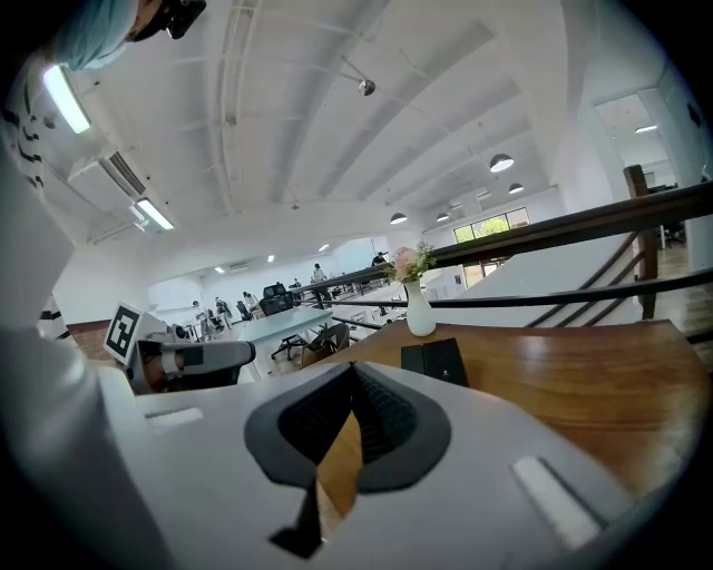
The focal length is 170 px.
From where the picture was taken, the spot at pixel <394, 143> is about 3.27 m away.
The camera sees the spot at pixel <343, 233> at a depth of 5.27 m.
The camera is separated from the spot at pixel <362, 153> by 3.46 m.
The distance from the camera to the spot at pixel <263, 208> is 4.35 m.
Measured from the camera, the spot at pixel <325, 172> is 3.88 m away.
